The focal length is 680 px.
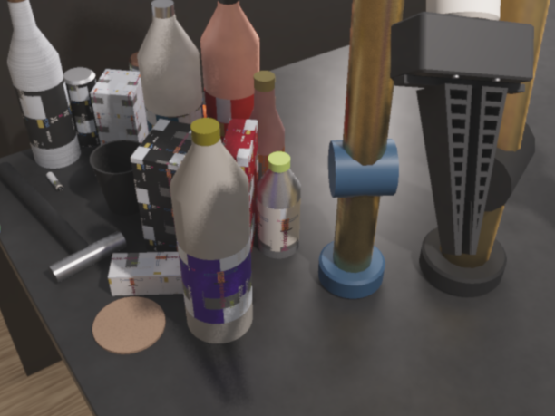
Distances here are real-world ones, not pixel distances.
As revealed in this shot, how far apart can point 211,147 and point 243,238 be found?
0.419ft

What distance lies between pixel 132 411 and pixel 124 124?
51.1cm

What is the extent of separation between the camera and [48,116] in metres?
1.099

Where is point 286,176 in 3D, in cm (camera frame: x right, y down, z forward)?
(1.2, -4.3, 92.6)

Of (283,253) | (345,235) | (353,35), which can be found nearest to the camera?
(353,35)

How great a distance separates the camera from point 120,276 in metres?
0.924

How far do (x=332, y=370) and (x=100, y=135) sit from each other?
584 mm

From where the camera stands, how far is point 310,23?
1.784 meters

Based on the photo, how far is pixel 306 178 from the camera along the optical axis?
3.765 ft

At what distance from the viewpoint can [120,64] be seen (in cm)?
153.5

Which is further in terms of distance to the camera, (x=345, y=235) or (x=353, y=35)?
(x=345, y=235)

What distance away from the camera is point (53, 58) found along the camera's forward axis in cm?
106.2

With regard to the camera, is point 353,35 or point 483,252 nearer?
point 353,35

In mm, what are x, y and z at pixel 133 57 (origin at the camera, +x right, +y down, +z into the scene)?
(-248, -260, 1184)

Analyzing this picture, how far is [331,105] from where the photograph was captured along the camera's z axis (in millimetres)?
1322

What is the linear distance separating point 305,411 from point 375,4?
47.3 centimetres

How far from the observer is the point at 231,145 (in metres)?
0.916

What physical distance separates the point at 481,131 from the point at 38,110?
0.818m

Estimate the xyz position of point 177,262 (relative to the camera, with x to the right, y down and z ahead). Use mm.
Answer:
(-139, 75, 944)

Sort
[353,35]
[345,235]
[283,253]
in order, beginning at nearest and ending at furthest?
[353,35] < [345,235] < [283,253]

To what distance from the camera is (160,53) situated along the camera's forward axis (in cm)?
95.3

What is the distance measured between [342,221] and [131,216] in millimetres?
366
